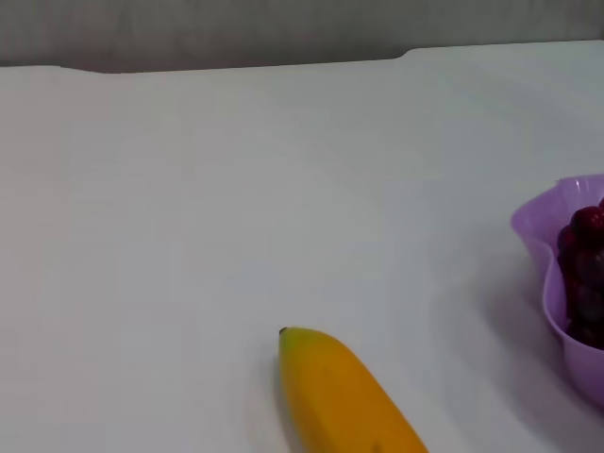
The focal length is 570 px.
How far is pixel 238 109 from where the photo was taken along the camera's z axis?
51.8cm

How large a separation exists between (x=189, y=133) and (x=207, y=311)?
20.6cm

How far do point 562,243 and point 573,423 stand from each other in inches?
3.46

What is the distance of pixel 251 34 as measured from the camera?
58.4cm

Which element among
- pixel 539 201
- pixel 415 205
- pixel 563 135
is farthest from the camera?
pixel 563 135

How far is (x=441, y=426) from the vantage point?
26.8 centimetres

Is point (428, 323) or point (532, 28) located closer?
point (428, 323)

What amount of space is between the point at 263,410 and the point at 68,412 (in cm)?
8.4

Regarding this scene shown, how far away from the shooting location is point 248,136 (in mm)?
479

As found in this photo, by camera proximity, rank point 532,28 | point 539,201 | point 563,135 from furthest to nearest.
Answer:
point 532,28, point 563,135, point 539,201

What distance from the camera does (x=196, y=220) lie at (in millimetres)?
372

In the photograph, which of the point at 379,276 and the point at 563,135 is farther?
the point at 563,135

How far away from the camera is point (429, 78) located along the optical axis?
2.153 feet

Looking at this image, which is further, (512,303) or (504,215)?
(504,215)

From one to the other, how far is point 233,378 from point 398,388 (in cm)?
8.1

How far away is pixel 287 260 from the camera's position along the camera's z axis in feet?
1.153

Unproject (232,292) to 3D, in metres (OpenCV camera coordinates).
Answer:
(-0.035, 0.035, 0.322)

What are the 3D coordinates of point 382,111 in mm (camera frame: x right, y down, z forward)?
(85, -114, 560)

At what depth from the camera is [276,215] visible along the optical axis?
1.279 feet

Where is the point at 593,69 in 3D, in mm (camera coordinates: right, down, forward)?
(400, -215, 782)

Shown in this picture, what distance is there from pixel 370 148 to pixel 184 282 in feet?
0.768

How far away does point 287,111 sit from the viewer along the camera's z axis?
0.529 meters

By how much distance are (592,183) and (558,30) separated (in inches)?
23.85
